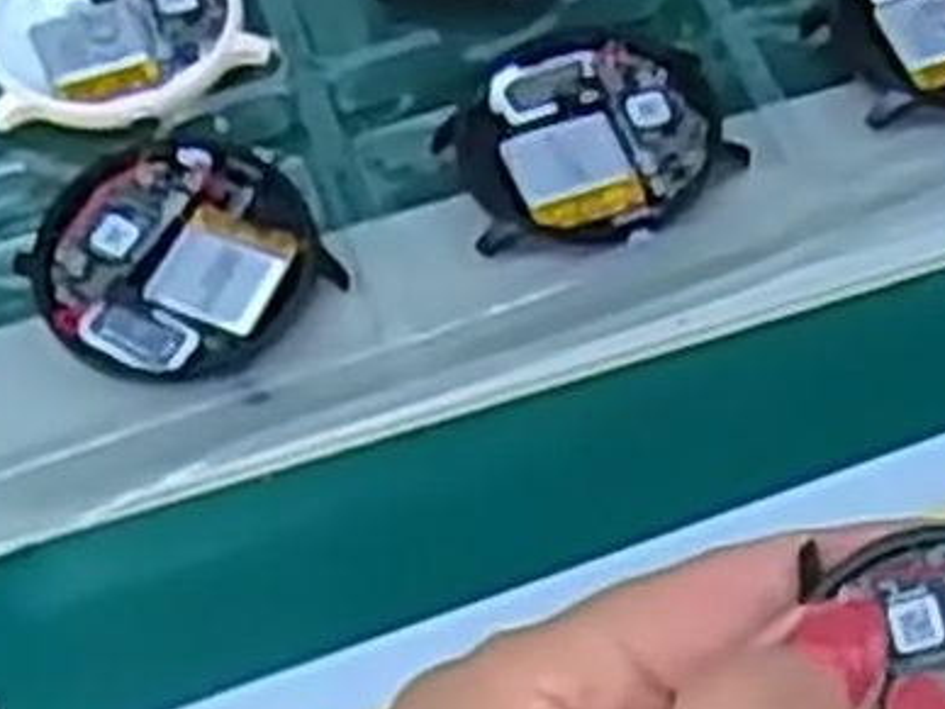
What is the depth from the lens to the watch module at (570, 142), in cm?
32.9
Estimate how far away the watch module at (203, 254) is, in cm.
31.7
